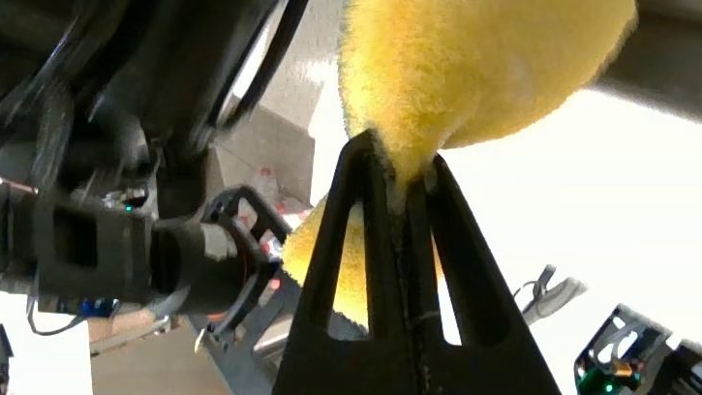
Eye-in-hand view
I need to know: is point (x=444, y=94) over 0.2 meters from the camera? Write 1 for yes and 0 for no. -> 0
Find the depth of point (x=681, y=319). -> I'd say 29.0 centimeters.
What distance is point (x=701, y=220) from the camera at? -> 27.4 centimeters, roughly.
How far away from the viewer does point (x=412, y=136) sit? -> About 10.5 centimeters from the camera.
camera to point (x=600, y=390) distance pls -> I'd estimate 106.1 centimeters.
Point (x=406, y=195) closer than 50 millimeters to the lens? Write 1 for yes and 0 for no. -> 0
